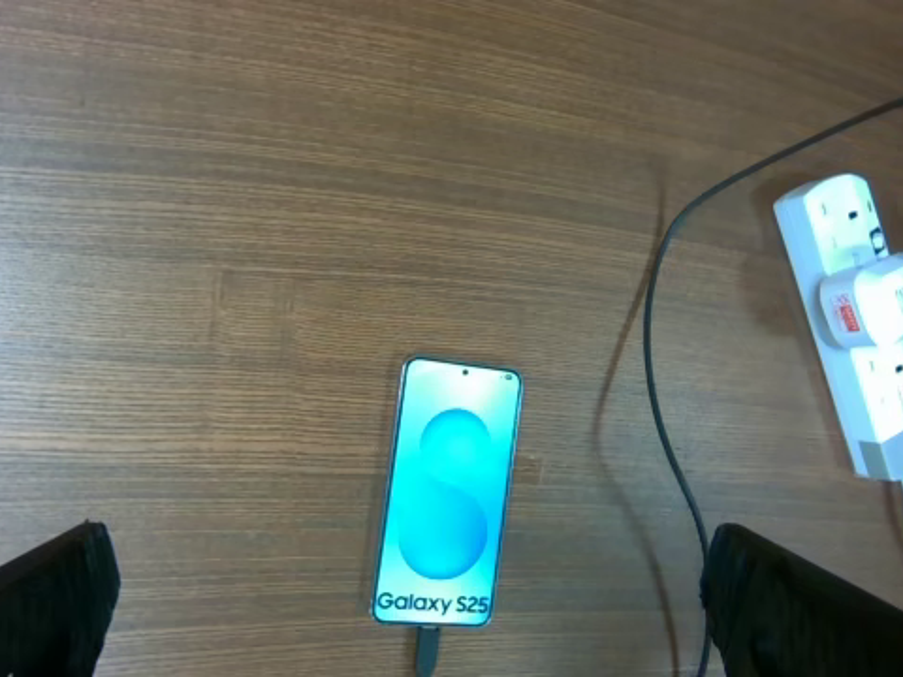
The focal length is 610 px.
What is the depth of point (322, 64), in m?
0.335
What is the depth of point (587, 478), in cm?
37.0
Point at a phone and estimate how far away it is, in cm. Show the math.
Location: (459, 397)
Edges: (430, 624), (464, 363)
Apparent span = √((464 - 430)² + (624 - 363)²) = 263 px
Actual span ≈ 14.5 cm
Depth = focal length · actual span / apparent span = 610 · 14.5 / 263 = 33.6 cm
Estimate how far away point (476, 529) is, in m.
0.341
